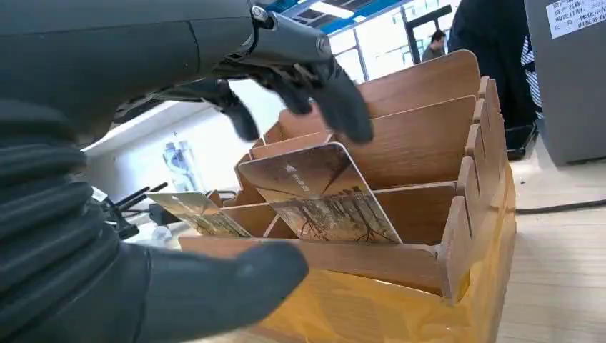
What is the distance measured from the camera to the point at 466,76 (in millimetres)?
212

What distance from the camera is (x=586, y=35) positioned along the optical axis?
0.852 feet

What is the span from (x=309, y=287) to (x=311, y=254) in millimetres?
22

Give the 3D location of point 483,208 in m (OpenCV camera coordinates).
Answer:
(0.083, 0.015, 0.146)

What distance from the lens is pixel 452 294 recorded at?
108 mm

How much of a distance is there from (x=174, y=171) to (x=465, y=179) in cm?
93.5

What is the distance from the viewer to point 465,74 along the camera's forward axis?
0.212 meters

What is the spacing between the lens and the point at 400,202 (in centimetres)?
14.5

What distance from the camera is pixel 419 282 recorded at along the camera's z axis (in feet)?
0.385

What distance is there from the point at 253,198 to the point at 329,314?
156 mm

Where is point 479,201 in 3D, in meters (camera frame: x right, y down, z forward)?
(0.077, 0.011, 0.141)

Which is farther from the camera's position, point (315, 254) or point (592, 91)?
point (592, 91)

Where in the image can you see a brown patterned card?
[321,193]

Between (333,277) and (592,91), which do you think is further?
(592,91)

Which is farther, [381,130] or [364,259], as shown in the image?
[381,130]

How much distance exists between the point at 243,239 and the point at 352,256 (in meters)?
0.076

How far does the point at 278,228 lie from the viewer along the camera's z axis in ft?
0.590

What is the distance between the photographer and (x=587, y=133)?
28.8 centimetres
